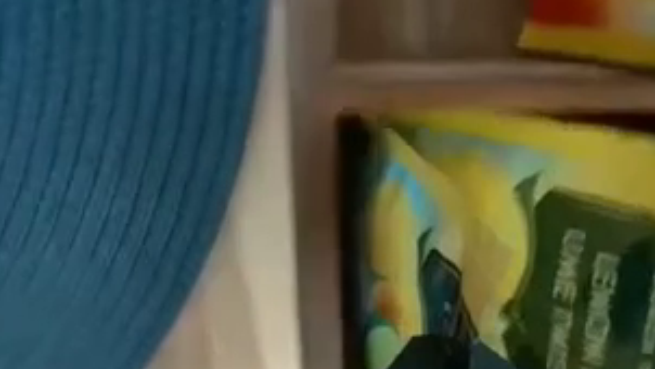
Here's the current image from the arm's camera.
**For this image, determine the depth of the spot at (580, 109). Reply in plain English.**
The spot at (580, 109) has a depth from the camera of 5.7 inches.

**For this image, determine the depth of the spot at (356, 24). Reply in plain English.**
The spot at (356, 24) has a depth from the camera of 6.2 inches.

**For this image, determine the depth of the spot at (217, 57). Reply in plain English.**
The spot at (217, 57) has a depth from the camera of 6.3 inches.

